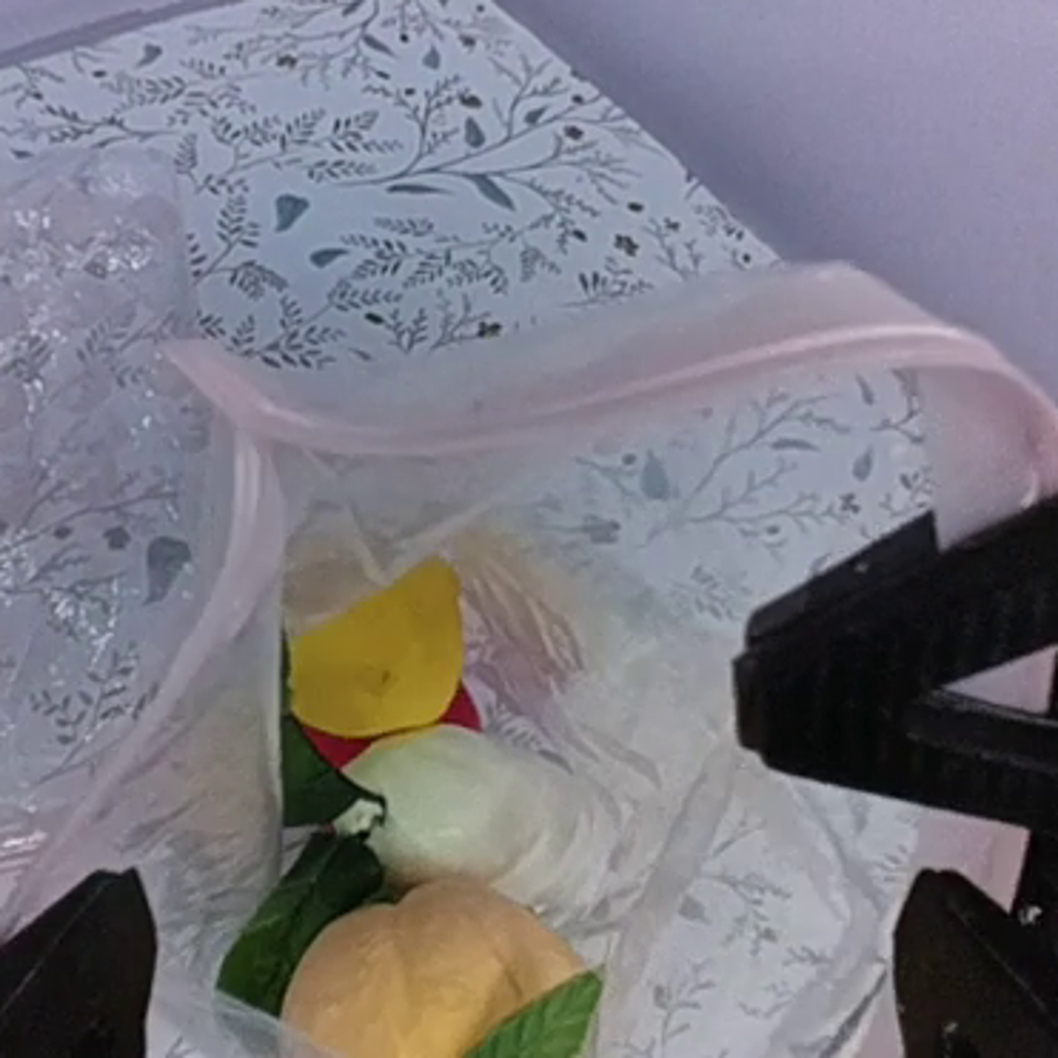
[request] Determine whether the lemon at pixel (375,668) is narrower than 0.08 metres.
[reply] yes
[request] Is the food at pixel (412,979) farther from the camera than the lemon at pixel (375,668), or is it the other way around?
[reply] lemon
